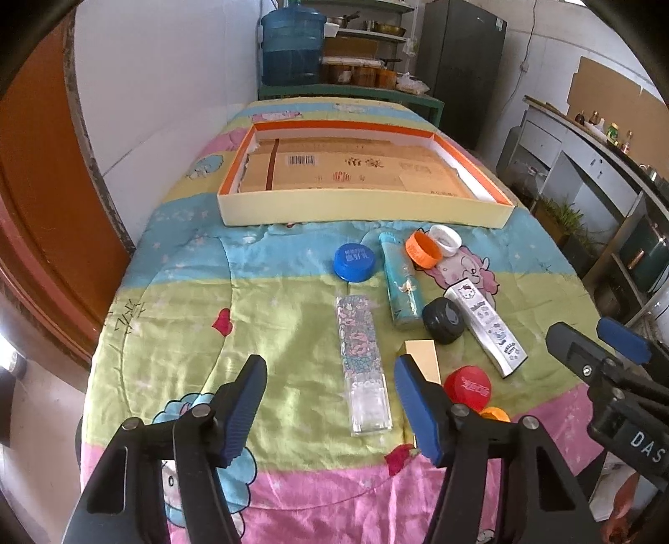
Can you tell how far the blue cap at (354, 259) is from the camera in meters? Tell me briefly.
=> It's 0.177 m away.
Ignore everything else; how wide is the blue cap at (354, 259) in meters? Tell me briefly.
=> That'd be about 0.029 m.
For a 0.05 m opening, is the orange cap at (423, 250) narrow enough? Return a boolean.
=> true
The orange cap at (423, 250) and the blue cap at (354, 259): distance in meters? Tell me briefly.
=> Best guess: 0.057 m.
